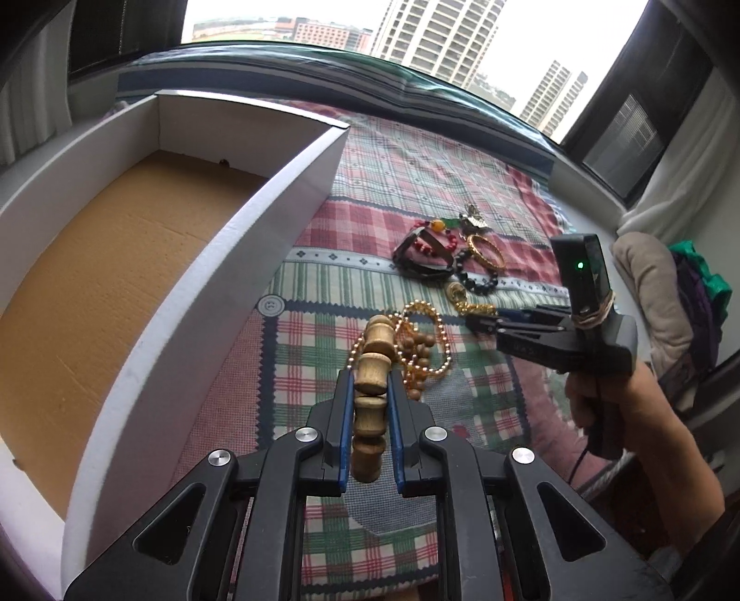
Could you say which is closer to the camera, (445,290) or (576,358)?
(576,358)

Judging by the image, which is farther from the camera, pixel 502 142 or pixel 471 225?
pixel 502 142

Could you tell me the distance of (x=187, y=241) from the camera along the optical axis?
24.5 cm

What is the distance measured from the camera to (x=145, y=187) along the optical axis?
0.862 ft

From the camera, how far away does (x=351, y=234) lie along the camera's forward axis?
316 millimetres

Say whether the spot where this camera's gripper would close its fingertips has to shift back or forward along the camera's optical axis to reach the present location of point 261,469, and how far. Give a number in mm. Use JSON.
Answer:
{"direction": "back", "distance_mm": 68}

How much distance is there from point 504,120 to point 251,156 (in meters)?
0.664

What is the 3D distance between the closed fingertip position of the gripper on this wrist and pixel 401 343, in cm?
12.2

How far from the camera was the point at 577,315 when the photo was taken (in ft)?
0.564

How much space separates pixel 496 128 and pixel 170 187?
723 millimetres

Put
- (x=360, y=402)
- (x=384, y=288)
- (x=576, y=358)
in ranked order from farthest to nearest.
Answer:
(x=384, y=288)
(x=576, y=358)
(x=360, y=402)

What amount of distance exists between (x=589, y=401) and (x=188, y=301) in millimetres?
308

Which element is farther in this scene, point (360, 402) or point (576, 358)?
point (576, 358)

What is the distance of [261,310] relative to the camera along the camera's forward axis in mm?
235

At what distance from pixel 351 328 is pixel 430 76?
71.8cm

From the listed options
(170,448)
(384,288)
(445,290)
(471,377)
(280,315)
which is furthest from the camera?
(445,290)

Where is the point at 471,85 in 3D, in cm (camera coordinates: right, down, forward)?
(30.1, -63.8, 60.1)

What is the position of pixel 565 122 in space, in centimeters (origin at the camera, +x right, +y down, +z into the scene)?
(69.8, -64.5, 66.3)

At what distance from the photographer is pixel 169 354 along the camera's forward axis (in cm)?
10.9

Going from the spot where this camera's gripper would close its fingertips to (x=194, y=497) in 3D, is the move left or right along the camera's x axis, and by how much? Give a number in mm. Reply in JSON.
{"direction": "left", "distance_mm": 42}

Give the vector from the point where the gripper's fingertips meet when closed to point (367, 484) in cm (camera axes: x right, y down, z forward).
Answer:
(0.1, 9.7, 5.1)

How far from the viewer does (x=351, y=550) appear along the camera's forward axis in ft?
0.479

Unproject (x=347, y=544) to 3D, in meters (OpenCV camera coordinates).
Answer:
(-0.014, 0.168, 0.148)

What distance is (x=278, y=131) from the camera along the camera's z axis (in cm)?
27.5

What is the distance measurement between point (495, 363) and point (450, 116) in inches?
23.04

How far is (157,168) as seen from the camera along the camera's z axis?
0.286 meters

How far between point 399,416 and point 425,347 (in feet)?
0.569
